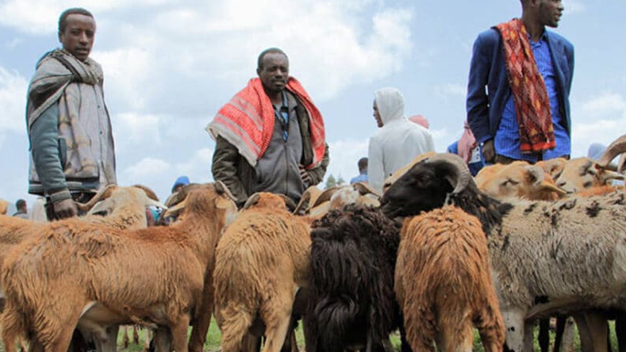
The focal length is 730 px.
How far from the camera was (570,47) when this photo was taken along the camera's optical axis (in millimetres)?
7741

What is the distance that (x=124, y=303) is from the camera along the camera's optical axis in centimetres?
568

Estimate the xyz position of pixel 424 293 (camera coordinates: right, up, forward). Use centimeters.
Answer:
(74, -79, 491)

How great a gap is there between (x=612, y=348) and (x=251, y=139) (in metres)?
4.65

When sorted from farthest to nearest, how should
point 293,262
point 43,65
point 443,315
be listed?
point 43,65 → point 293,262 → point 443,315

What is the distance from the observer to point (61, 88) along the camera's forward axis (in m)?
6.75

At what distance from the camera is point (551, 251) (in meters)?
5.61

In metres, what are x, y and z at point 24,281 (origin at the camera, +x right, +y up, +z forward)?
(-2.08, -0.76, 5.21)

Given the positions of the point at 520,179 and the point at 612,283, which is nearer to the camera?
the point at 612,283

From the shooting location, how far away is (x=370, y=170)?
858 centimetres

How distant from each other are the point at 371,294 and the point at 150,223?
8.03 m

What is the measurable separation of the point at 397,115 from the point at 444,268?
416 cm

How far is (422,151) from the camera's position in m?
8.41

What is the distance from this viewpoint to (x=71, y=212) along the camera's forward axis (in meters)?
6.42

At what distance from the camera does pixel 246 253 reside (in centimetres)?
556

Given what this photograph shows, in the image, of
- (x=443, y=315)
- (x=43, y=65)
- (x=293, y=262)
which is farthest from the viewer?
(x=43, y=65)

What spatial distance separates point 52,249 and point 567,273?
12.6 feet

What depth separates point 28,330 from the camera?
211 inches

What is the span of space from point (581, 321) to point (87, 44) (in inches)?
201

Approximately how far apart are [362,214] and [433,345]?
1.33 m

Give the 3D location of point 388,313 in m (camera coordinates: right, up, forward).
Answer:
(0.58, -1.06, 5.63)

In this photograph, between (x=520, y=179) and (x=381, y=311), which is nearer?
(x=381, y=311)
